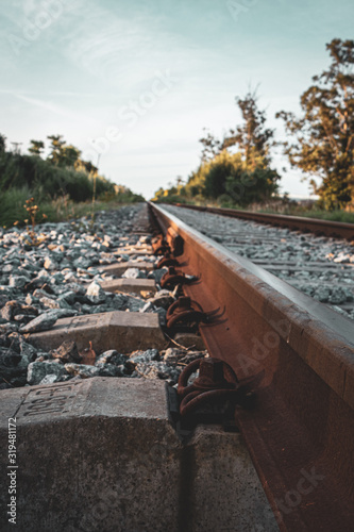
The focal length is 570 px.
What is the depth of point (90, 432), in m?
0.85
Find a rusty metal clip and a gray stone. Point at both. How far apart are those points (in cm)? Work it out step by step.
Rusty metal clip: at (212, 385), depth: about 91.6 cm
Gray stone: at (44, 370), depth: about 113.4 cm
Gap in the image plane: about 32.2 cm
Depth gap = 113.4 - 91.6 = 21.8 cm
Distance = sqrt(gap in the image plane^2 + depth gap^2) = sqrt(32.2^2 + 21.8^2) = 38.9 cm
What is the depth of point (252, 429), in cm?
84.1
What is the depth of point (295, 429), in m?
0.82
